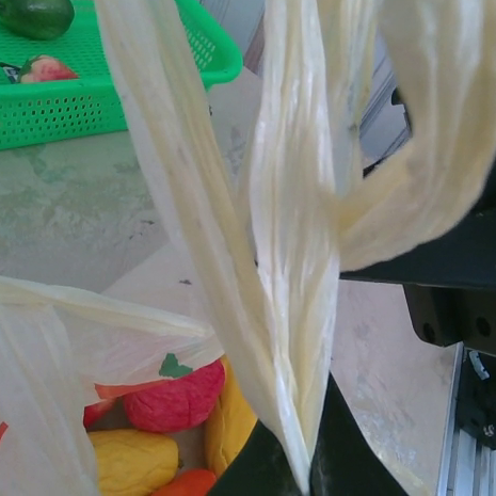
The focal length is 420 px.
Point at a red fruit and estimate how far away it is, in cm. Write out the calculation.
Location: (175, 405)
Edges: (130, 421), (222, 387)
Size in pixels = sqrt((222 - 130)^2 + (421 - 387)^2) = 98 px
True size ≈ 6.8 cm
Depth = focal length * true size / size in pixels = 420 * 6.8 / 98 = 29.1 cm
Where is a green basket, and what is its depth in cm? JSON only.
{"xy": [4, 114], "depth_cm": 34.3}
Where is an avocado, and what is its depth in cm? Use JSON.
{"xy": [37, 11], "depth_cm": 45.3}
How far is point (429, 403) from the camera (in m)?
0.442
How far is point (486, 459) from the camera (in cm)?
43.2
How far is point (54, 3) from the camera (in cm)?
46.3
